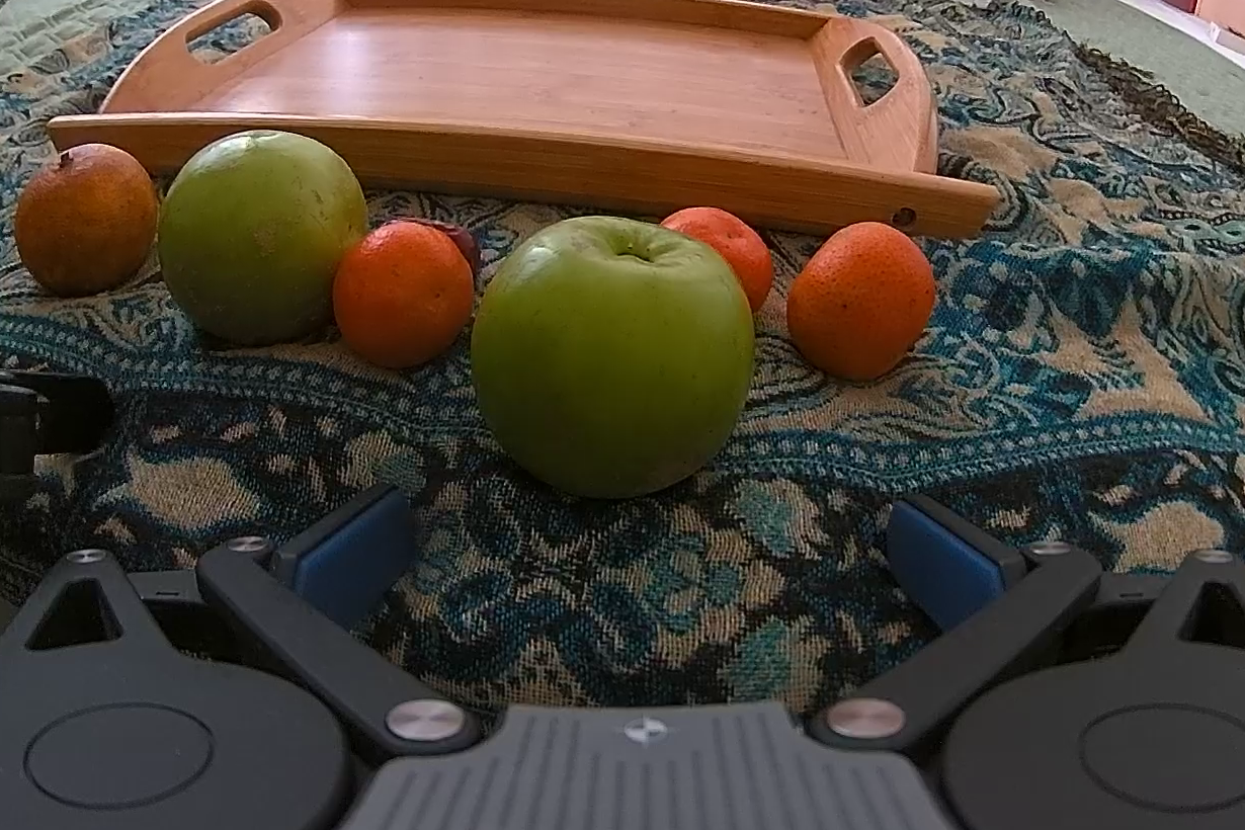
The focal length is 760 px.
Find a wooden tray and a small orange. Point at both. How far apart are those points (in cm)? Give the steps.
Wooden tray: pixel (615, 98), depth ≈ 31.6 cm
Small orange: pixel (862, 300), depth ≈ 17.4 cm
Difference across the image ≈ 11.2 cm
Depth difference = 31.6 − 17.4 = 14.2 cm
Total distance = √(difference across the image² + depth difference²) = √(11.2² + 14.2²) = 18.1 cm
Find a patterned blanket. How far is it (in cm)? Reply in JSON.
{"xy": [1161, 363], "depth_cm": 19.0}
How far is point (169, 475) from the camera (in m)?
0.140
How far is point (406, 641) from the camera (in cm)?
12.1
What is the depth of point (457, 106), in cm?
30.0
